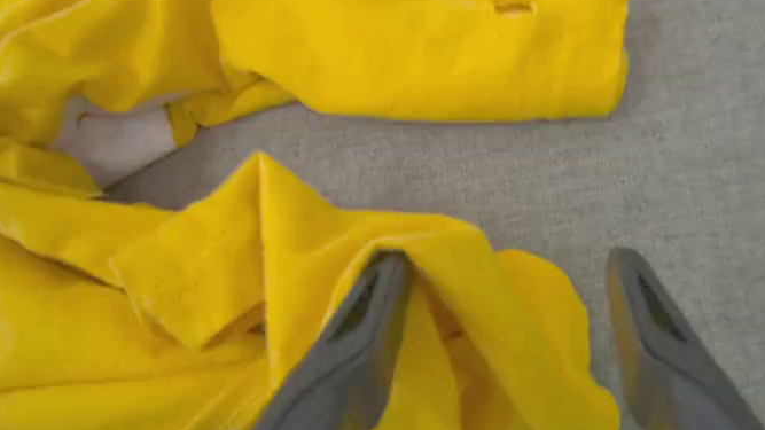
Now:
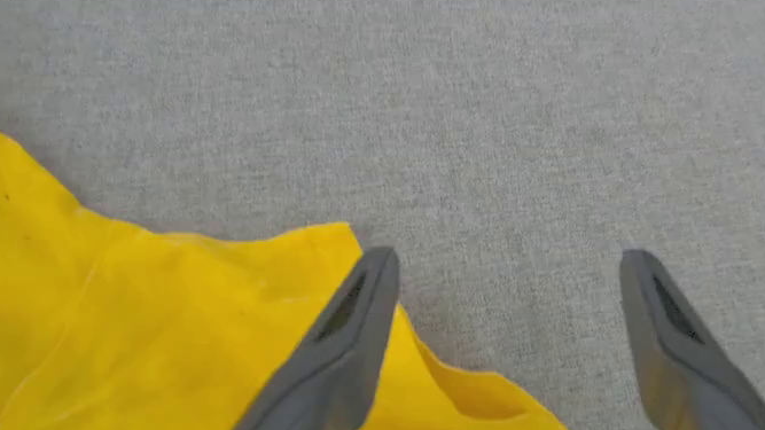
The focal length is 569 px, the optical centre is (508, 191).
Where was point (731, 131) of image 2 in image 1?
out of view
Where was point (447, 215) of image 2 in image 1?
out of view
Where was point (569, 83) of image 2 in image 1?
out of view
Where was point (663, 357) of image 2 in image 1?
on the gripper
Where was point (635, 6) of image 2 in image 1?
out of view
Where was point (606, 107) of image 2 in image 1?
out of view
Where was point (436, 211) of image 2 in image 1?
out of view
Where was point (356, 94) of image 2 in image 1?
out of view
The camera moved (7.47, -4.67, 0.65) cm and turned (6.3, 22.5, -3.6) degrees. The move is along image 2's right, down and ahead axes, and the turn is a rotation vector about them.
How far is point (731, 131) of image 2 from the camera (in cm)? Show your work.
Same point in image 1: out of view, so can't triangulate
Estimated depth: about 23.2 cm
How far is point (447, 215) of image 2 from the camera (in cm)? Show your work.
Same point in image 1: out of view, so can't triangulate
Estimated depth: about 19.0 cm
